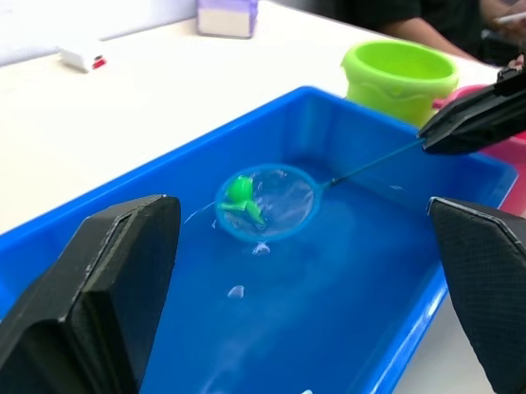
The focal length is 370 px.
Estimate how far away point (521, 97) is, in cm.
21.2
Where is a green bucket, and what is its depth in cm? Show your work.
Position in the image: (397, 78)
Endpoints: (345, 56), (446, 96)
Span in the image = sqrt((446 - 345)^2 + (96 - 56)^2) = 109 px
Physical span: about 10.0 cm
Depth = focal length * physical span / span in the image = 370 * 10.0 / 109 = 33.9 cm
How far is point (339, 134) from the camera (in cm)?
34.0
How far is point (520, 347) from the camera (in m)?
0.07
